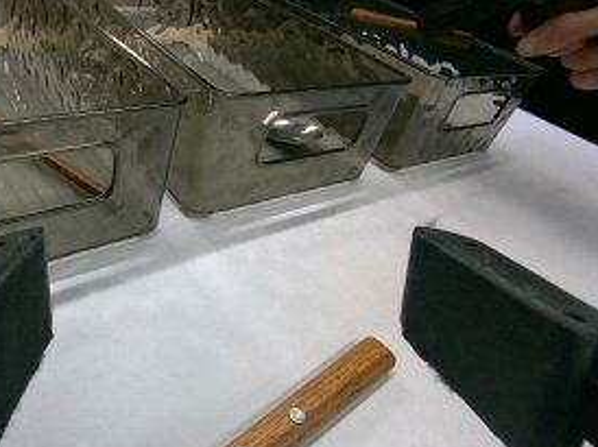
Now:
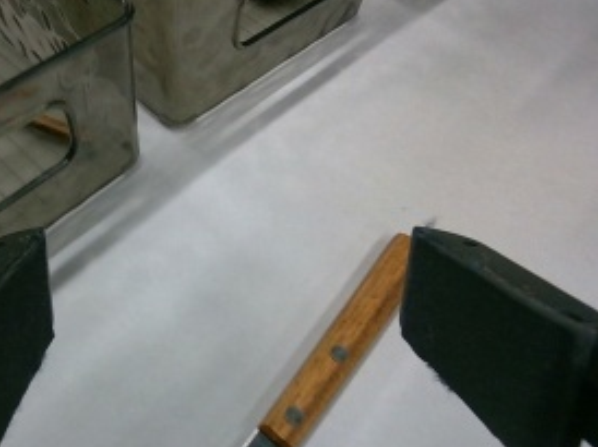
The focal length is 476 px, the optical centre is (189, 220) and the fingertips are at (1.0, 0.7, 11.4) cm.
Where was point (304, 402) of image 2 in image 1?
out of view
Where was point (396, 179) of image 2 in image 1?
[373, 300]
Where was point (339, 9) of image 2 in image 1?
[343, 168]
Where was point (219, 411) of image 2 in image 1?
[175, 442]
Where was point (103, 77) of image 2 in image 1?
[145, 151]
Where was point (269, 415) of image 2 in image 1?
out of view
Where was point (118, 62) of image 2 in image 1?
[164, 138]
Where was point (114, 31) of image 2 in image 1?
[168, 108]
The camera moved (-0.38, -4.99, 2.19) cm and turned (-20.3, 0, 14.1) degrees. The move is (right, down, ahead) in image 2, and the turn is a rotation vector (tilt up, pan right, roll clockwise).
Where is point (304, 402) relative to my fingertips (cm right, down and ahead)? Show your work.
In image 1: out of view, so can't triangulate
Estimated depth ≈ 15.5 cm
Right of the camera = (x - centre x) · depth / focal length = (304 - 189) · 15.5 / 476 = 3.7 cm
Down from the camera = (y - centre y) · depth / focal length = (402 - 220) · 15.5 / 476 = 5.9 cm
From the fingertips = (right, down, depth) - fingertips = (3.7, 5.9, 15.5) - (1.0, 0.7, 11.4) = (2.7, 5.2, 4.1) cm
Between the fingers? no
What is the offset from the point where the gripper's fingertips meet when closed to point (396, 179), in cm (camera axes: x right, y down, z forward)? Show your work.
In image 1: (373, 300)
Lens distortion: small
With the camera's turn undone = (373, 300) rotated by (20.3, 0, -14.1) degrees = (370, 82)
Parallax in y = 82 - 179 = -97 px
Pixels from centre = 82 - 220 = -138 px
Depth = (focal length · move down - pixels from centre · move ahead) / parallax = (476 · (-4.99) - (-138) · 2.19) / (-97) = (-2375.24 - (-302.22)) / (-97) = -2073.02 / (-97) = 21.4 cm
Right of the camera = (x - centre x) · depth / focal length = (396 - 189) · 21.4 / 476 = 9.3 cm
Down from the camera = (y - centre y) · depth / focal length = (179 - 220) · 21.4 / 476 = -1.8 cm
From the fingertips = (right, down, depth) - fingertips = (9.3, -1.8, 21.4) - (1.0, 0.7, 11.4) = (8.3, -2.5, 10.0) cm
Between the fingers? no
